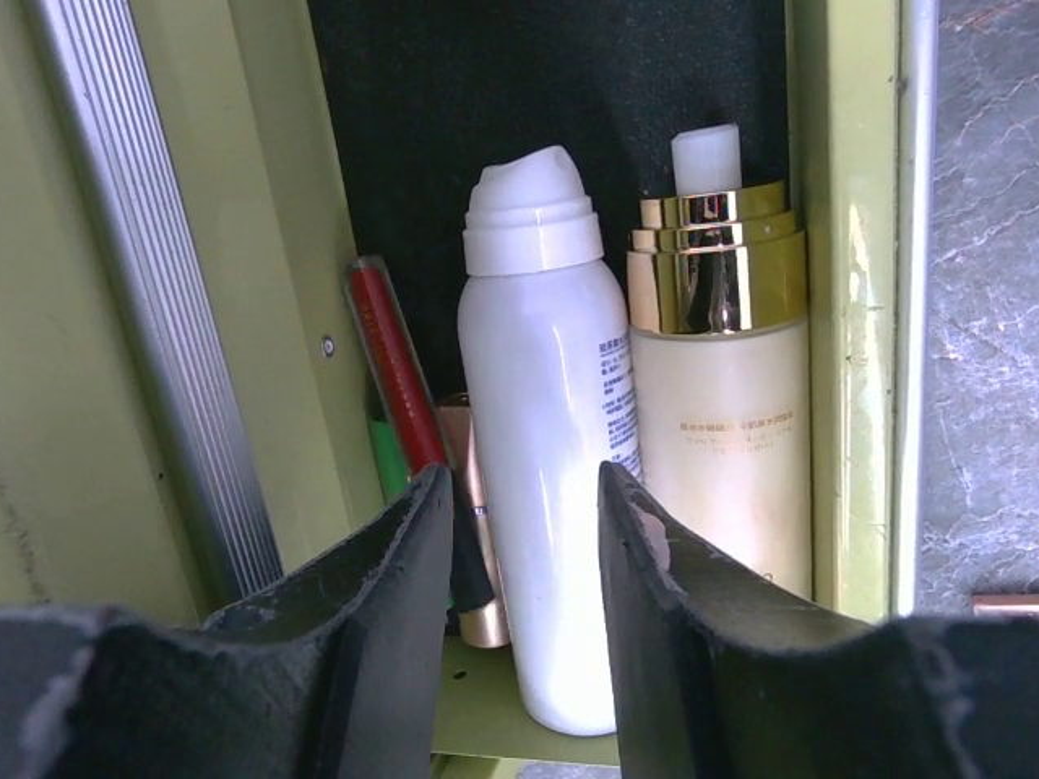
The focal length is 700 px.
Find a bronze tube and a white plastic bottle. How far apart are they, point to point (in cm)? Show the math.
Bronze tube: at (476, 487), depth: about 20.2 cm
White plastic bottle: at (547, 438), depth: about 17.5 cm
Gap across the image: about 2.5 cm
Depth gap = 20.2 - 17.5 = 2.7 cm
Distance = sqrt(gap across the image^2 + depth gap^2) = sqrt(2.5^2 + 2.7^2) = 3.7 cm
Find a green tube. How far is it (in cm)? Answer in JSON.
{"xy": [387, 463], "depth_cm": 21.2}
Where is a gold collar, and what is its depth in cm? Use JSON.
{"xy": [718, 289], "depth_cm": 15.3}
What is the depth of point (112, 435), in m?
0.118
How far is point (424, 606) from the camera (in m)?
0.105
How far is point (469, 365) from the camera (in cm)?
18.1
